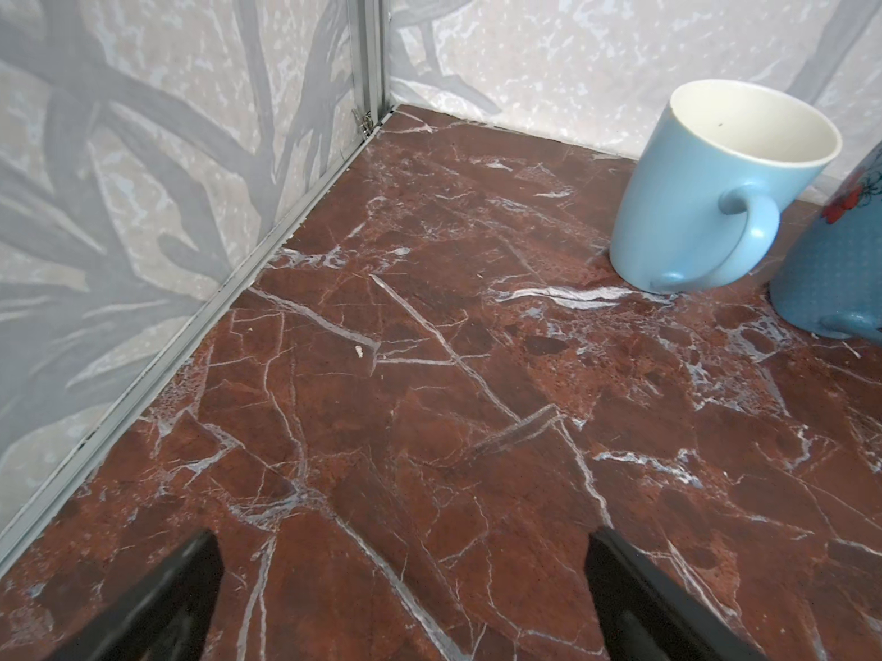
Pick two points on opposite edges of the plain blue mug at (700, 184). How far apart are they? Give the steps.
True size ≈ 8.1 cm
Edges: (642, 155), (778, 224)
Size in pixels = √((778 - 642)² + (224 - 155)²) = 153 px
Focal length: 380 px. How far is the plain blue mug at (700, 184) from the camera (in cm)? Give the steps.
Distance = focal length · true size / size in pixels = 380 · 8.1 / 153 = 20.1 cm
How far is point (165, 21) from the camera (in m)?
0.23
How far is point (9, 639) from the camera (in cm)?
16.4
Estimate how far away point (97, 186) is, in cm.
22.2
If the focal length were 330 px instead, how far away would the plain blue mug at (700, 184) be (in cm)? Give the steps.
Distance = focal length · true size / size in pixels = 330 · 8.1 / 153 = 17.5 cm
